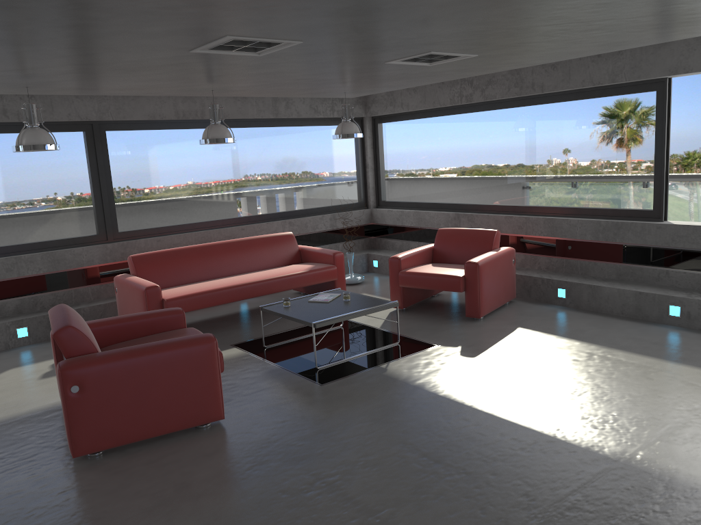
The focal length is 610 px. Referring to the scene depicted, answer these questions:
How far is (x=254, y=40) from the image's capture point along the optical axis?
156 inches

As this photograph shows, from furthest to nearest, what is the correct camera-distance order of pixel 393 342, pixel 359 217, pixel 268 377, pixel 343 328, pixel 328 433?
pixel 359 217 > pixel 343 328 > pixel 393 342 > pixel 268 377 > pixel 328 433

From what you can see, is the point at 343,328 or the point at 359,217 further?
the point at 359,217

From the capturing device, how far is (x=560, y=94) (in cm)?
722

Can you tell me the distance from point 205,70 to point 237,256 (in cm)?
302

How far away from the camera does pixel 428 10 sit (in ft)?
11.1

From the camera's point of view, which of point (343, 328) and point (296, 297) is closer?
point (343, 328)

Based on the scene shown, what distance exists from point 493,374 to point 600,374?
2.76 ft

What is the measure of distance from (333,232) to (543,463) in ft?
21.1

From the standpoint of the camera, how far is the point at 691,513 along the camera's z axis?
3.05 m

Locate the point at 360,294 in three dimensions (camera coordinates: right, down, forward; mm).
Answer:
(104, 341, 6357)

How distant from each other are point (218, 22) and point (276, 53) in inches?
44.6

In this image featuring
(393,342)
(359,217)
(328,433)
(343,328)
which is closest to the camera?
(328,433)

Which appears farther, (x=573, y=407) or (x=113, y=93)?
(x=113, y=93)

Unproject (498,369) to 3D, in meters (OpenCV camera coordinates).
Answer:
(1.26, 0.91, 5.17)

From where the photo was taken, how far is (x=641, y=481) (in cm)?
336

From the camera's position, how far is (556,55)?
5.42 meters

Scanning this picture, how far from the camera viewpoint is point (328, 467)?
371 cm

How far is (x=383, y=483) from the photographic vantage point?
349 centimetres

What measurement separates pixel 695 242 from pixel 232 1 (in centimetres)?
529

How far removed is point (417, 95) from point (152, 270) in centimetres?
453

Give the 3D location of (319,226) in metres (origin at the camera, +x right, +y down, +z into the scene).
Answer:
(-0.49, -0.56, 9.46)

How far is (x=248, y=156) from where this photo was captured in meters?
8.75
